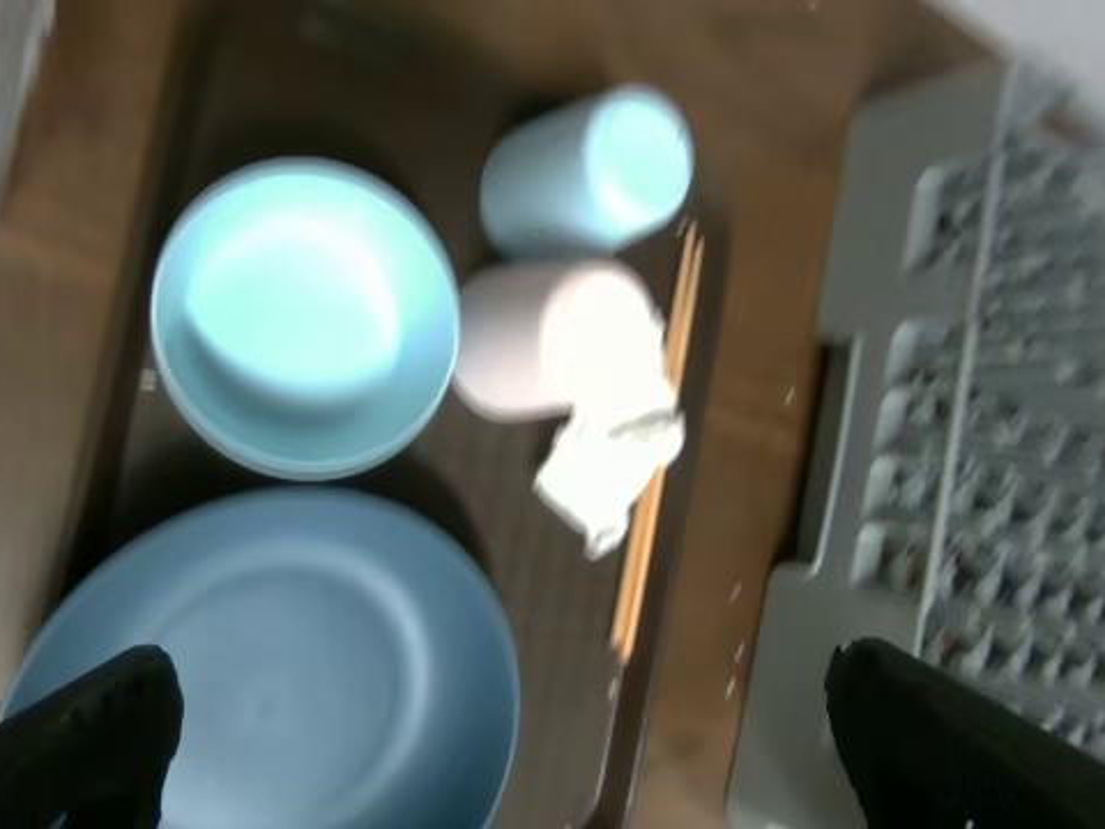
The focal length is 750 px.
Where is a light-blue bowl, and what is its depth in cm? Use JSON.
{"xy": [305, 314], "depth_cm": 33.5}
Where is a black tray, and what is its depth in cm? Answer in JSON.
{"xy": [309, 79], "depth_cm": 33.5}
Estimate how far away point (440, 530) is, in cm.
37.1
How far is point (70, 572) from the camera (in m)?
0.30
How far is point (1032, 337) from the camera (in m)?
0.52
